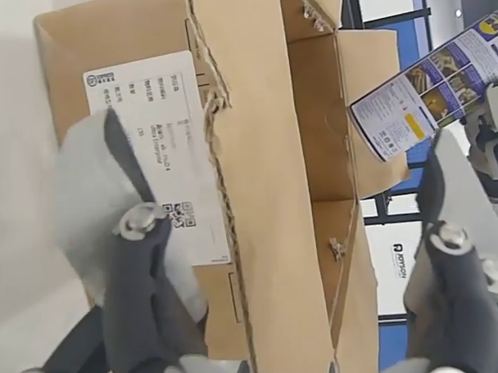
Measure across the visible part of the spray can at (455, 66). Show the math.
True size ≈ 6.0 cm
Edge pixels: (442, 45), (479, 103)
Apparent size = √((479 - 442)² + (103 - 45)²) = 69 px
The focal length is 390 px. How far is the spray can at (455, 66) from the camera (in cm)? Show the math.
Distance = focal length · true size / apparent size = 390 · 6.0 / 69 = 33.9 cm
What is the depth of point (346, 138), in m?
0.465
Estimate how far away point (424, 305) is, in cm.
8.4
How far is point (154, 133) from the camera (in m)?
0.231
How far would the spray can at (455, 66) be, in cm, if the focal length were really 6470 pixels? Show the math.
Distance = focal length · true size / apparent size = 6470 · 6.0 / 69 = 562.6 cm
